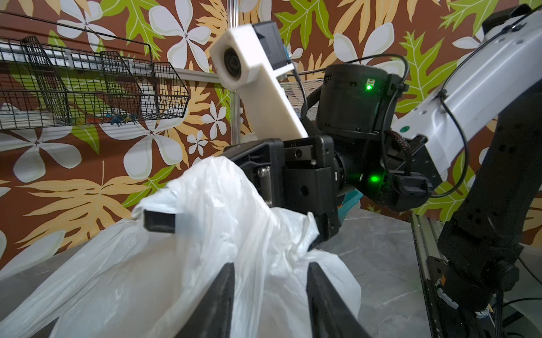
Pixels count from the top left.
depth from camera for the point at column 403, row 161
19.3 centimeters
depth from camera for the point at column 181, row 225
9.3 centimeters
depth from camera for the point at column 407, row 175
18.7 centimeters
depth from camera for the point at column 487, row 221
27.9 centimeters
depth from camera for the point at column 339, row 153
18.0 centimeters
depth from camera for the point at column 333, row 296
7.1 centimeters
